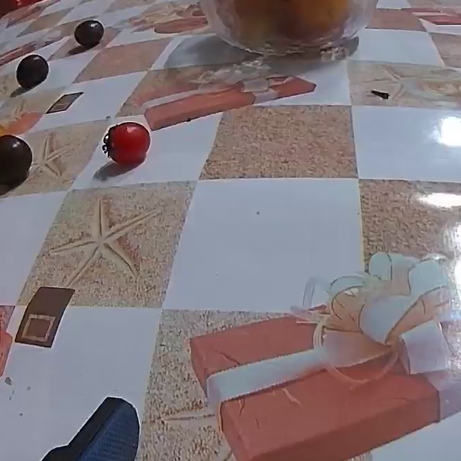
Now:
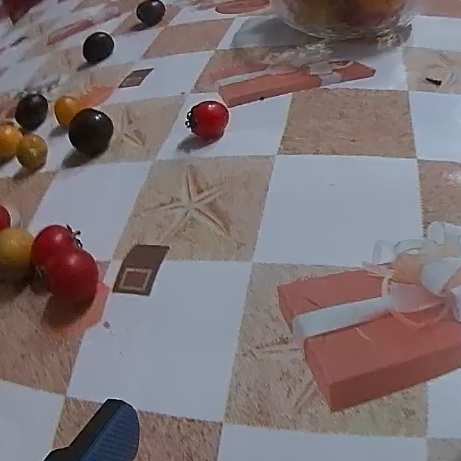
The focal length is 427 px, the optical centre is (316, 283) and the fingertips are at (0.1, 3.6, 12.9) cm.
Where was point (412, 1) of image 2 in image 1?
[357, 11]
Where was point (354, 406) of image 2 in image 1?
out of view
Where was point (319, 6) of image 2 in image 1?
[257, 19]
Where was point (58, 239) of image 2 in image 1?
out of view
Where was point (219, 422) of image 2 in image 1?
out of view
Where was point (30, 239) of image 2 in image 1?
out of view
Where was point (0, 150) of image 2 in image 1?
out of view
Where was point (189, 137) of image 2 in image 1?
[107, 164]
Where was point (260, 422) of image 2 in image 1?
out of view
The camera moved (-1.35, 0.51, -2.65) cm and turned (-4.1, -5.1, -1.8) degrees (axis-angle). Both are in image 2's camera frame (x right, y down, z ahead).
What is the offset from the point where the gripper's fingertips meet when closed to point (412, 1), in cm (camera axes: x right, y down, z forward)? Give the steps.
Same point in image 1: (357, 11)
Lens distortion: too large to triangulate
Depth ≈ 23.1 cm
Right of the camera ≈ 6.3 cm
Down from the camera ≈ -18.5 cm
Offset = (right, down, depth) − fingertips = (6.3, -18.5, 23.1) − (0.1, 3.6, 12.9) = (6.2, -22.1, 10.2) cm
Between the fingers? no
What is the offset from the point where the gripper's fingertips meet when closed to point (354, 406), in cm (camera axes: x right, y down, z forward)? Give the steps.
Same point in image 1: out of view, so can't triangulate
Depth ≈ 13.2 cm
Right of the camera = (x − centre x) × depth ÷ focal length = (354 − 316) × 13.2 ÷ 427 = 1.2 cm
Down from the camera = (y − centre y) × depth ÷ focal length = (406 − 283) × 13.2 ÷ 427 = 3.8 cm
Offset = (right, down, depth) − fingertips = (1.2, 3.8, 13.2) − (0.1, 3.6, 12.9) = (1.1, 0.2, 0.3) cm
Between the fingers? yes
